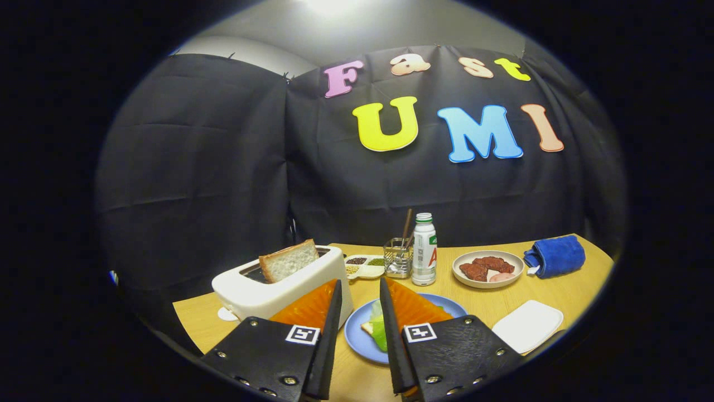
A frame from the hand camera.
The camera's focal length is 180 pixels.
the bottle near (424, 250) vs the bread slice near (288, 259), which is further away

the bottle

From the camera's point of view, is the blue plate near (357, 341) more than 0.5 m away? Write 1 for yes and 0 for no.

0

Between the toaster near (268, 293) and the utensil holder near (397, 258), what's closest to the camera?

the toaster

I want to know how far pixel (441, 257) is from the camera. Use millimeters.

552 mm

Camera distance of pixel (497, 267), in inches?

14.2 in

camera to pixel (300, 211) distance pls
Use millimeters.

985 mm

